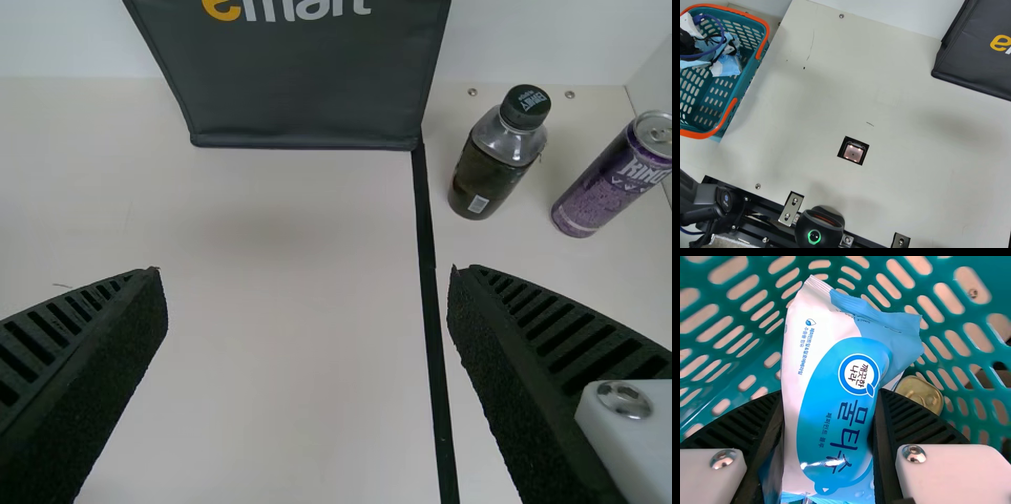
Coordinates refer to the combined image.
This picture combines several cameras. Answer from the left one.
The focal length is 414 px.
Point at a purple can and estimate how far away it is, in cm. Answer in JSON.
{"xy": [614, 179], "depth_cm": 39.6}
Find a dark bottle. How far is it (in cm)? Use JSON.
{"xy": [497, 158], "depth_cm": 39.5}
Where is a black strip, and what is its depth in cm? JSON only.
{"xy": [429, 253], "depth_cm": 48.1}
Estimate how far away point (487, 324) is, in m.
0.089
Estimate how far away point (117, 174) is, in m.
0.519
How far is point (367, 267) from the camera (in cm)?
47.2
